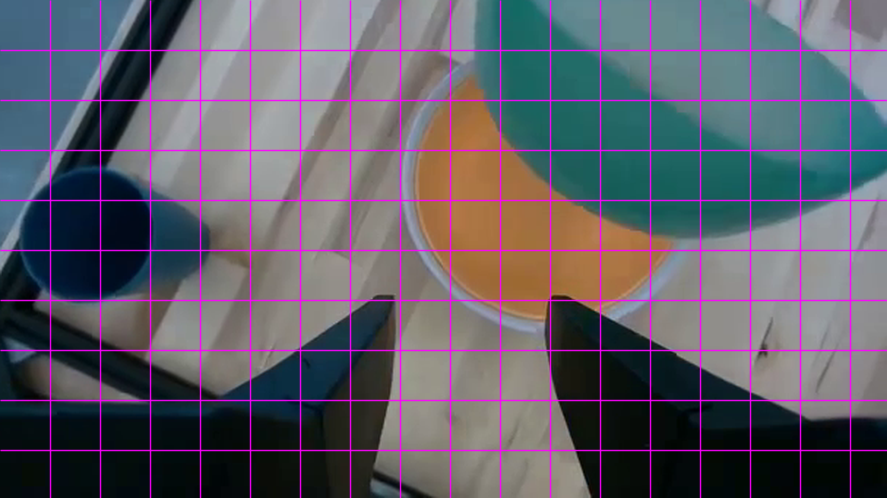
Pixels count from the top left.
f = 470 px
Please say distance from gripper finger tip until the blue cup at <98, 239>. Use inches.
I estimate 12.3 inches.

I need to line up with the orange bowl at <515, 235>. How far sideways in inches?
Should be 2.3 inches to the right.

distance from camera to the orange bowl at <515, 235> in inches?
The orange bowl at <515, 235> sits about 13.9 inches away.

